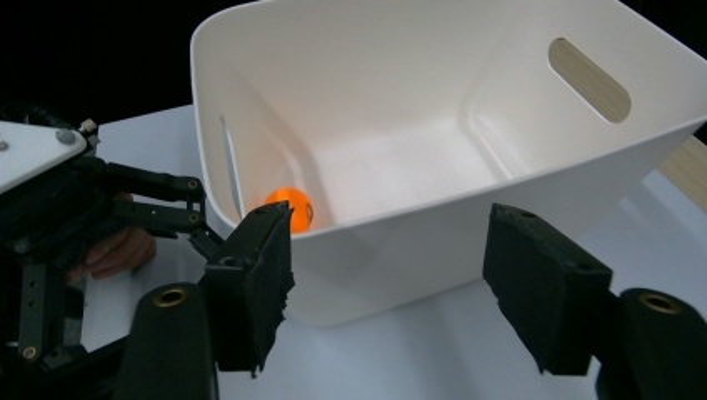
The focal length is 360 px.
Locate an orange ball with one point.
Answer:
(299, 210)

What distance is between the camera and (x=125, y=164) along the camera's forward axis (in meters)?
0.36

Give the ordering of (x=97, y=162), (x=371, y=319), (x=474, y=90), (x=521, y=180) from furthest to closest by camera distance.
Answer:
1. (x=474, y=90)
2. (x=371, y=319)
3. (x=97, y=162)
4. (x=521, y=180)

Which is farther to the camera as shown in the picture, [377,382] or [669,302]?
[377,382]

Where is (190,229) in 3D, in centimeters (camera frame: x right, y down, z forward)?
(-9.7, 1.8, 21.6)

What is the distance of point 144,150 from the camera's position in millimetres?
365

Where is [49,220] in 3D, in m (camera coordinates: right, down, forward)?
(-0.162, 0.011, 0.192)

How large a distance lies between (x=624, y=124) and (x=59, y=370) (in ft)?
1.17

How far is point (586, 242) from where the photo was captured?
0.972 feet

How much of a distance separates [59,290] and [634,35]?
0.37 metres

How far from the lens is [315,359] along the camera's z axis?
0.824 feet

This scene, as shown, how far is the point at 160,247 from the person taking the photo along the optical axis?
30.4cm

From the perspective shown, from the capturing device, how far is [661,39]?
21.1 cm

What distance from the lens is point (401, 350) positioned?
0.829ft

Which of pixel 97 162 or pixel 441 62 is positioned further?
pixel 441 62

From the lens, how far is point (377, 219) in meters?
0.14

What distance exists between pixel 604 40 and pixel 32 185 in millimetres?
349

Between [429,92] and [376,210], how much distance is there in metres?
0.12
